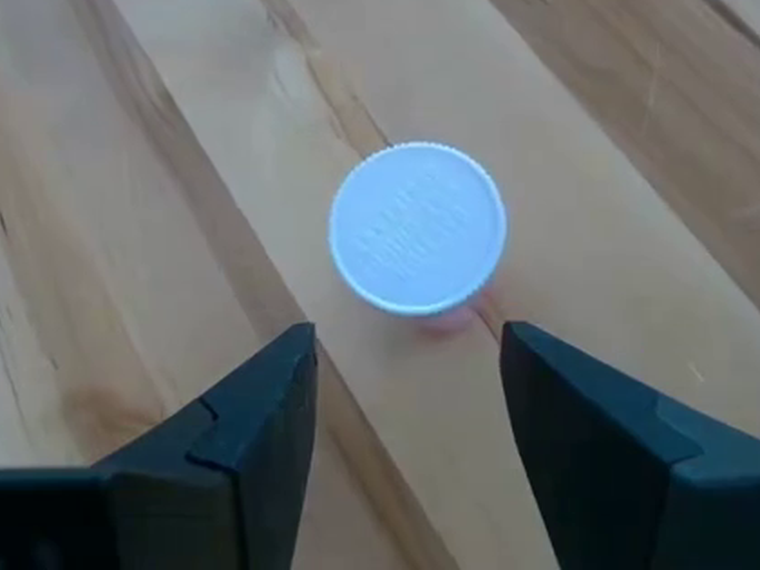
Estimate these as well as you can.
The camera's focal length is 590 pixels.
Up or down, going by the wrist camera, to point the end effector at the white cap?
Up
